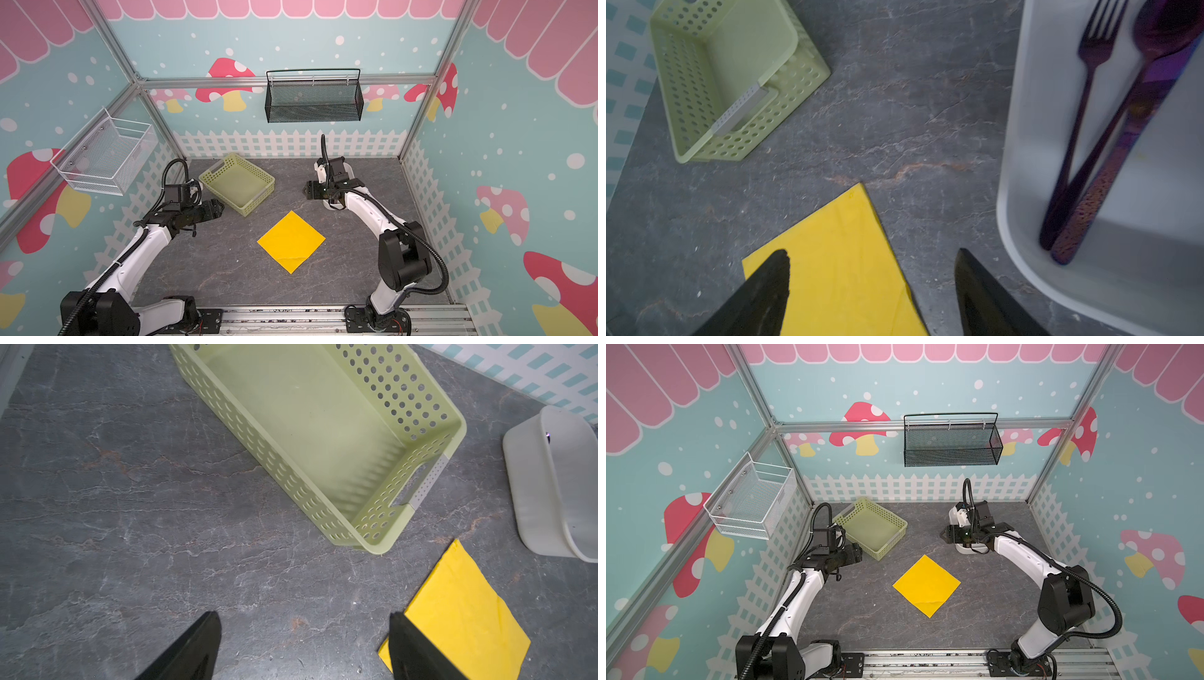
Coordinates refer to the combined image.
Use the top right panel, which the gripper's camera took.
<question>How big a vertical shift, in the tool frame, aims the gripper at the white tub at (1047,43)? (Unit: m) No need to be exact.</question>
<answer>up: 0.06</answer>
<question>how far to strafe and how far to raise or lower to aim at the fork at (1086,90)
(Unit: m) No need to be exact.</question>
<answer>right: 0.19, then up: 0.03</answer>
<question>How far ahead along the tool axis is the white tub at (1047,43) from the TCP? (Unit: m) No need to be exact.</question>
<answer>0.17</answer>
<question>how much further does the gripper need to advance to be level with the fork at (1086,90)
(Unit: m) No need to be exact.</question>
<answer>0.13</answer>
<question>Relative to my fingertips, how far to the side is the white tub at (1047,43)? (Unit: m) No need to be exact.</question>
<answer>right: 0.17</answer>
